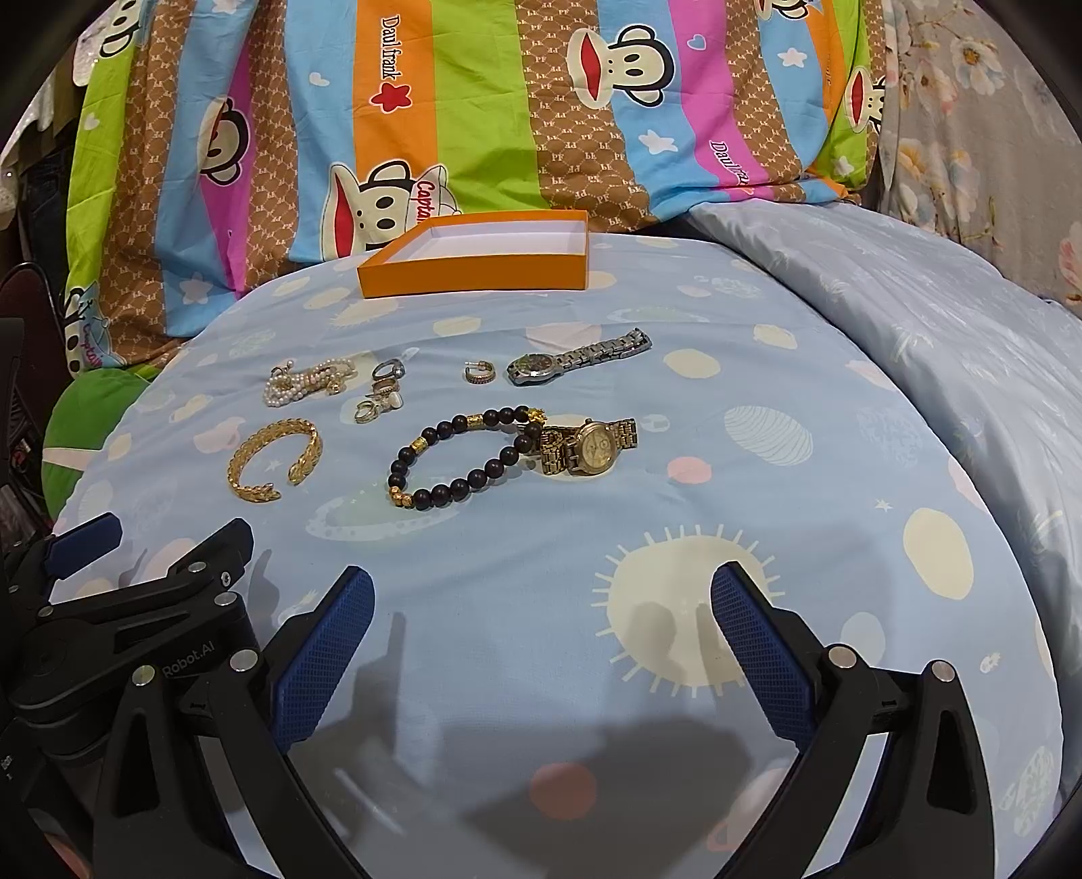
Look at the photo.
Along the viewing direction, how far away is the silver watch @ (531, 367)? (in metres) roughly 0.23 metres
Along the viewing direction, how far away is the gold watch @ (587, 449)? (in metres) roughly 0.17 metres
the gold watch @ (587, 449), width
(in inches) roughly 1 inch
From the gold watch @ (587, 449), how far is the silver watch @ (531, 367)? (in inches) roughly 3 inches
